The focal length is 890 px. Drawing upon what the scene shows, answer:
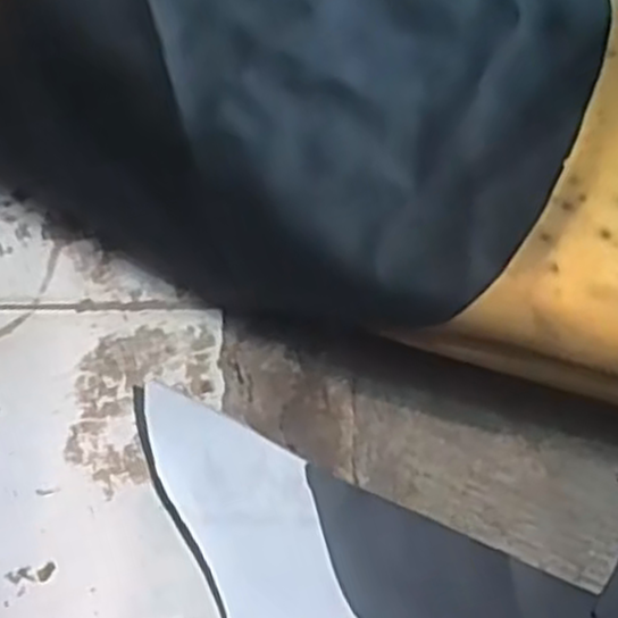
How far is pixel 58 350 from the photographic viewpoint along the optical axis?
25.03 inches

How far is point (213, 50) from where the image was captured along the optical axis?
574mm

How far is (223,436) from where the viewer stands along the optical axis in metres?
0.604

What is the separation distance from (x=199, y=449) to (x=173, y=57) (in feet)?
0.800

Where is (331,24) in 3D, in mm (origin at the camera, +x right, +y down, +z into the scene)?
(14, -168, 584)

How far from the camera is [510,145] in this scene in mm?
556

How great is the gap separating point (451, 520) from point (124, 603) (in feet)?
0.740

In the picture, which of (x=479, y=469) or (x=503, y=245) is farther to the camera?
(x=479, y=469)

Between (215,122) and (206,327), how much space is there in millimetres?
141

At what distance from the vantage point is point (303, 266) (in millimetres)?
577

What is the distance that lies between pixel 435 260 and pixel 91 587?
30.7 centimetres

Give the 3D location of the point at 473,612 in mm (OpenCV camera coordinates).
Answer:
(108, 199, 557)

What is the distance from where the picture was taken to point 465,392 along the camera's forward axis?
625 millimetres

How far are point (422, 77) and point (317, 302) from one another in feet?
0.489

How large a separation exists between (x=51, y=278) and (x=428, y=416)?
0.943ft

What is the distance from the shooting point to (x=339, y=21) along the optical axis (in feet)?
1.916

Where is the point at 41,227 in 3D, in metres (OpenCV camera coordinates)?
(-0.193, -0.055, 0.674)

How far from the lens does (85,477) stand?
1.968 ft

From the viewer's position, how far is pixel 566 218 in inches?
21.34
